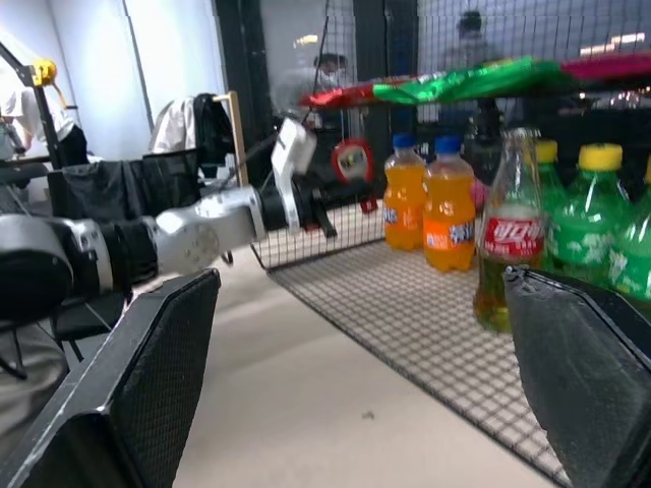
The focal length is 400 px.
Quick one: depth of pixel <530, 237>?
32.2 cm
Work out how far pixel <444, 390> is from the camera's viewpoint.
29.4 cm
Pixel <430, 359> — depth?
33.2 cm
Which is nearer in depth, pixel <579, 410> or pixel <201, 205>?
pixel <579, 410>
